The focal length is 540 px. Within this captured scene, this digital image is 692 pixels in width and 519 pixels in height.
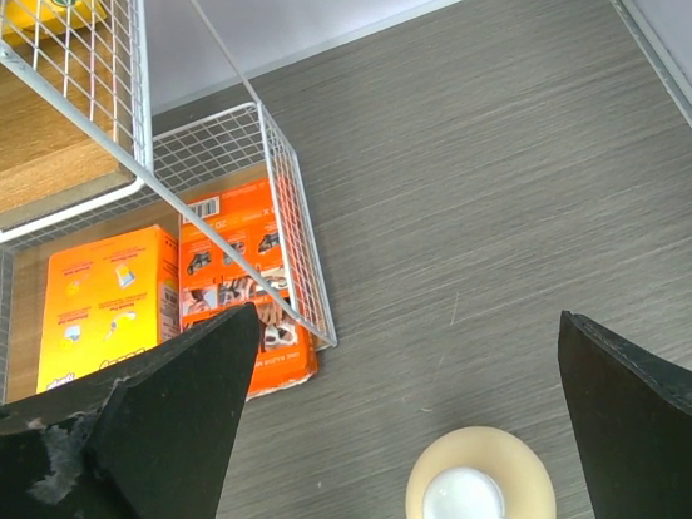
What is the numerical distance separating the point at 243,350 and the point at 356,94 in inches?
17.17

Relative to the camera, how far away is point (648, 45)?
476 mm

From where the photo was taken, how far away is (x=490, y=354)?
40.0 centimetres

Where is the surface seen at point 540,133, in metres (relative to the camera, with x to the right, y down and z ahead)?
(0.172, -0.111, 0.459)

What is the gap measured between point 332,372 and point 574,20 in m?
0.398

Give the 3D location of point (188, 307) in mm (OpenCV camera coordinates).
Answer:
(-124, 39, 454)

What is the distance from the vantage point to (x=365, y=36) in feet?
1.856

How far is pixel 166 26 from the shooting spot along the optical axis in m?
0.551

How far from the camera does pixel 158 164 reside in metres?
0.566

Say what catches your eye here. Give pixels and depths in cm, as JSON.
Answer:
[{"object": "orange boxes", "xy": [113, 310], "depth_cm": 45.2}]

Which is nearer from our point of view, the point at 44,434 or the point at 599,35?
the point at 44,434

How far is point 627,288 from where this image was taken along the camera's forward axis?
0.386m

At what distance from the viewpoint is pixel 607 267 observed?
0.397 metres

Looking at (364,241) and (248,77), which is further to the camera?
(248,77)

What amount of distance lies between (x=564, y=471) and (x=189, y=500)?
0.317 meters

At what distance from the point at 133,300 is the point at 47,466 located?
15.75 inches

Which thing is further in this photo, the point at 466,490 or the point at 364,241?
the point at 364,241

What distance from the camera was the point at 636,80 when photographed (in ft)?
1.477
